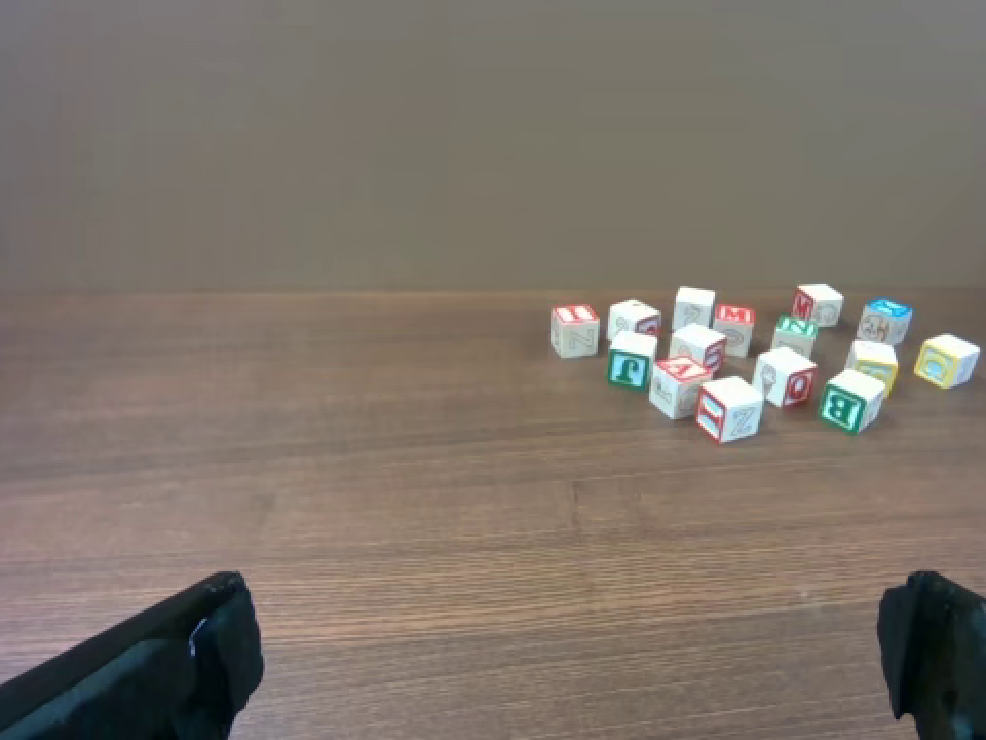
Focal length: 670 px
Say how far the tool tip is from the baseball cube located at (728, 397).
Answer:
approximately 34.2cm
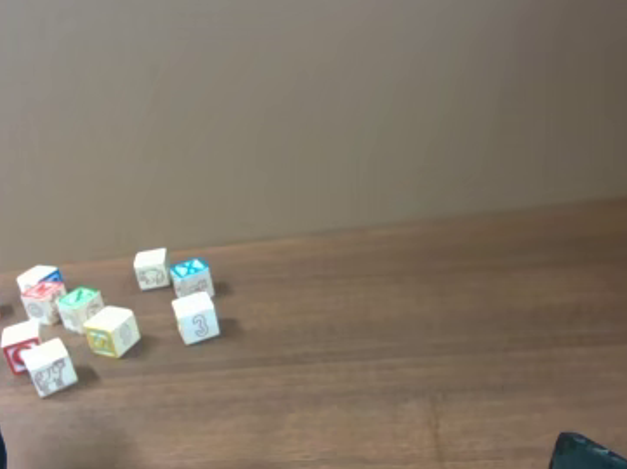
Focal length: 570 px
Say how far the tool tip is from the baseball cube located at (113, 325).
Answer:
approximately 39.2cm
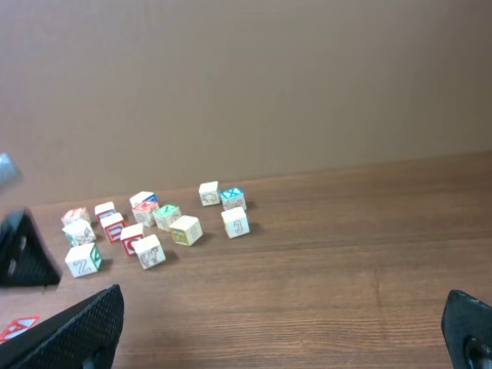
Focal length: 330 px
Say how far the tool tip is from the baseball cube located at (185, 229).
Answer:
approximately 38.9cm
